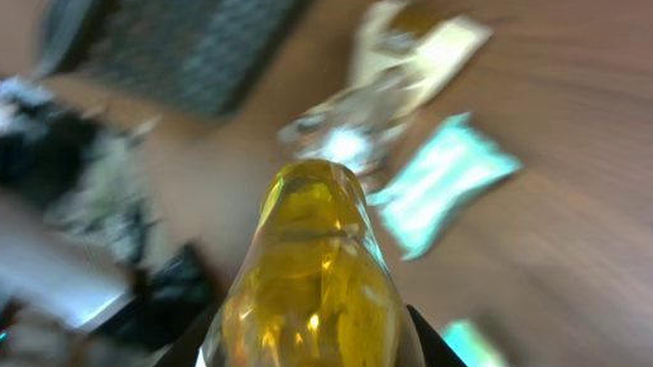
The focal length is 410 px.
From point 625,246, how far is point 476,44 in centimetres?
24.0

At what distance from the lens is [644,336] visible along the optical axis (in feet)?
0.904

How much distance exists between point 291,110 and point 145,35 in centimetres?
21.9

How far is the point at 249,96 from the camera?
2.272 feet

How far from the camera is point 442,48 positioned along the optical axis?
1.376 ft

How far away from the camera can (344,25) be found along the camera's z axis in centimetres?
58.6

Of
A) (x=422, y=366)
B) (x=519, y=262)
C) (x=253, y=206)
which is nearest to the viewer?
(x=422, y=366)

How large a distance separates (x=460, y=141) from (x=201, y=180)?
0.478 m

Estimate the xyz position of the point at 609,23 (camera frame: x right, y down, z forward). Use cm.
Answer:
(24.5, -13.9, 35.1)

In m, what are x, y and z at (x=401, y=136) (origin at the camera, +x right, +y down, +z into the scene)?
(0.083, -0.052, 0.459)

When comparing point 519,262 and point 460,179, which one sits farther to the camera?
point 460,179

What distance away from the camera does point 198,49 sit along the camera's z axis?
580 millimetres

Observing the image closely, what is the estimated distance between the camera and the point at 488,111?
1.311 ft

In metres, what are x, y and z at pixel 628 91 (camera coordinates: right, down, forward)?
(0.241, -0.074, 0.325)

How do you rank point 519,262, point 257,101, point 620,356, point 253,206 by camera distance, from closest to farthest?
point 620,356
point 519,262
point 253,206
point 257,101

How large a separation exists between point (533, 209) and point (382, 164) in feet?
0.532

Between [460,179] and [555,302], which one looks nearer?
[555,302]

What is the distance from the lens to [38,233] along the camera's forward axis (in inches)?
14.47

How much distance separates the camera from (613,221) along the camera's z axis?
0.306 metres

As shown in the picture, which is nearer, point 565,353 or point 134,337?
point 565,353

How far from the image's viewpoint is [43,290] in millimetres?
387

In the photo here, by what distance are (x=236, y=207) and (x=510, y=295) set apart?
407mm

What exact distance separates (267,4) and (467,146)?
38.8cm
